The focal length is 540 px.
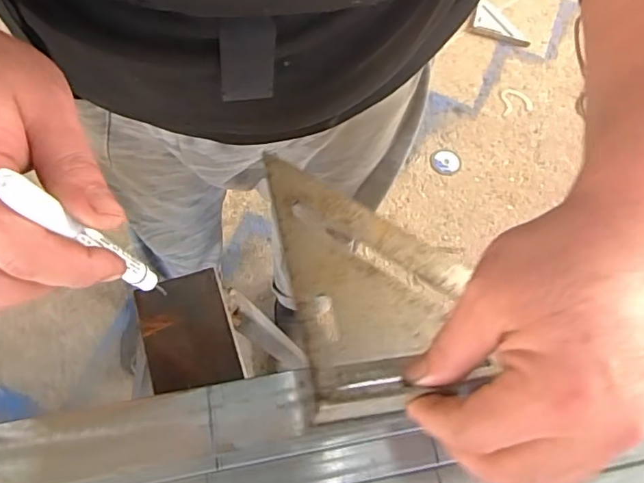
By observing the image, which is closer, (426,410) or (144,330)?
(426,410)

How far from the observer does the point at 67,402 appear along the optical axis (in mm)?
1118

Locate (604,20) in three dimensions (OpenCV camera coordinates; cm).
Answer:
(15.4, -12.1, 29.4)

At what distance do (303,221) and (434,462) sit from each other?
0.16 metres

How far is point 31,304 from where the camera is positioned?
1173 mm

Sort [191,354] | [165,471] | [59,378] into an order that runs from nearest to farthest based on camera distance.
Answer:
[165,471], [191,354], [59,378]

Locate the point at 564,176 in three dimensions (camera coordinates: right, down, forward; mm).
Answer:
(644, -176, 1464)

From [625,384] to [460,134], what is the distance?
1302 millimetres

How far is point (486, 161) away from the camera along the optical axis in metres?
1.44

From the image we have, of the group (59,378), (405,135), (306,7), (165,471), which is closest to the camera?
(306,7)

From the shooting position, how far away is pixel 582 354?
22.1 cm

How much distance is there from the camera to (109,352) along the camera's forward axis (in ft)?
3.83

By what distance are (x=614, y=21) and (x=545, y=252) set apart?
5.46 inches

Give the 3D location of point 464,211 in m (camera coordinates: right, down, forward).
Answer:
(0.354, -0.078, 1.369)

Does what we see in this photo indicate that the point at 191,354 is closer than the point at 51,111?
No

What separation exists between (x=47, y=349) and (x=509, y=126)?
129.1 centimetres

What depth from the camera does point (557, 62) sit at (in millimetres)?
1637

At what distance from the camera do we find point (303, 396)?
0.33 m

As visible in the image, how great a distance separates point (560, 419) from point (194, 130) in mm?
337

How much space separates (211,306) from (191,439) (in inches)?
3.55

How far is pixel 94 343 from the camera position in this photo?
46.05 inches

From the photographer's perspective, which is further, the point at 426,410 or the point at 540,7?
the point at 540,7

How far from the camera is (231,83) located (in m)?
0.31
